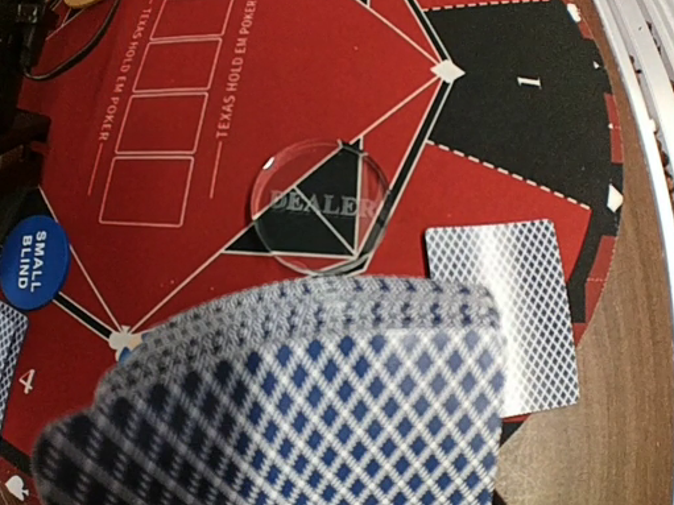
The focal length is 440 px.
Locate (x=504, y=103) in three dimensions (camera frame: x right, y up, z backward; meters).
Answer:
(0.085, 0.076, -0.206)

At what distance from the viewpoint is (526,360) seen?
0.174 metres

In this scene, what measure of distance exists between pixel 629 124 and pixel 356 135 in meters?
0.157

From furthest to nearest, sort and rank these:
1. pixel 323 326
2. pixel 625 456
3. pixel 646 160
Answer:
pixel 646 160 → pixel 625 456 → pixel 323 326

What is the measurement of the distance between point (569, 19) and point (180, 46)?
0.233 metres

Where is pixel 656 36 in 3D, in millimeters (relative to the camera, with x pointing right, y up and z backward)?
(216, 147, -223)

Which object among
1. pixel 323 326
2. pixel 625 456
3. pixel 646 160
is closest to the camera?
pixel 323 326

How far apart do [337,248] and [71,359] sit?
0.446 ft

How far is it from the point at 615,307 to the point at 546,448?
0.244ft

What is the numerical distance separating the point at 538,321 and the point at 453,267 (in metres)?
0.045

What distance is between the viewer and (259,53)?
217 millimetres

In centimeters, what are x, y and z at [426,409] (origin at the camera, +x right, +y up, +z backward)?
(1.1, -2.0, -5.3)

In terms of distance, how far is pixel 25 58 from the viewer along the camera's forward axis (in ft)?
0.432

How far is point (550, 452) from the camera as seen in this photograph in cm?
16.8

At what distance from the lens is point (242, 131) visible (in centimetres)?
20.5

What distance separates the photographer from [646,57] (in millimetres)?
218

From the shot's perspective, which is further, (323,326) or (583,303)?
(583,303)

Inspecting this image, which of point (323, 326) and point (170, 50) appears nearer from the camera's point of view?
point (323, 326)

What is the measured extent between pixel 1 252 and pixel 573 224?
0.291 meters

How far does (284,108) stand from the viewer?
20.8 cm

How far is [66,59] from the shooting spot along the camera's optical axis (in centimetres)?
22.3

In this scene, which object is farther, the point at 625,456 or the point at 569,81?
the point at 569,81

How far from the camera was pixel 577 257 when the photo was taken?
18.6 cm
